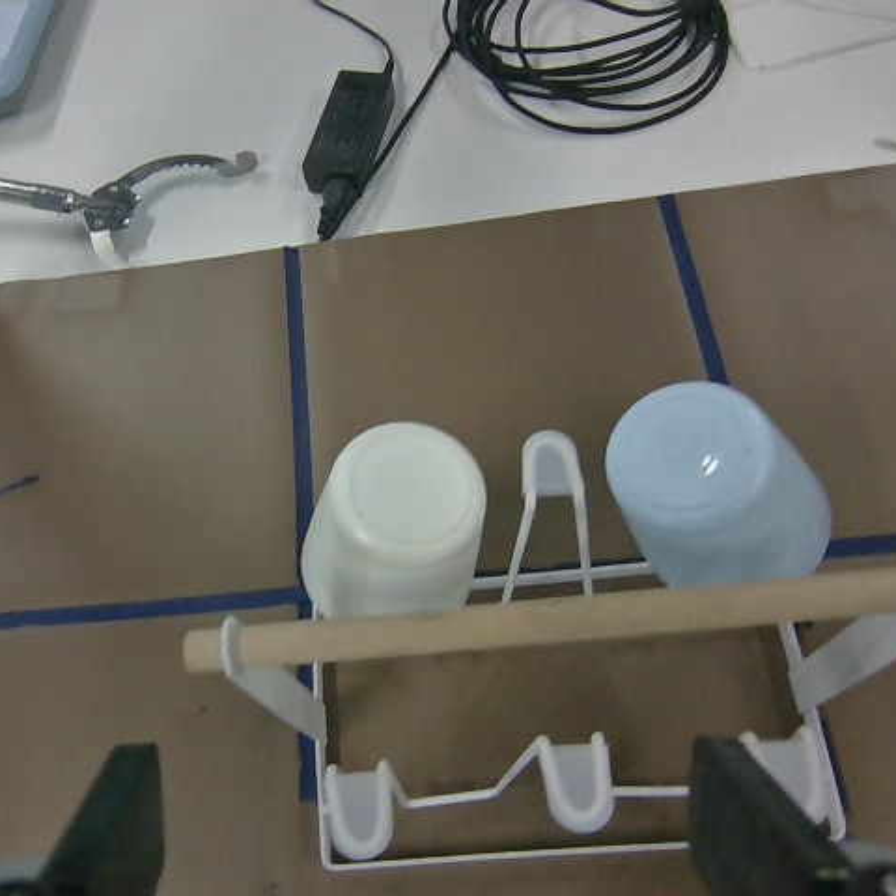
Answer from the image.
| the cup located at (719, 499) along-axis offset from the fingertips (mm) | 149 |
| gripper line to the cup located at (719, 499), vertical (wrist cam) (mm) | 23 up |
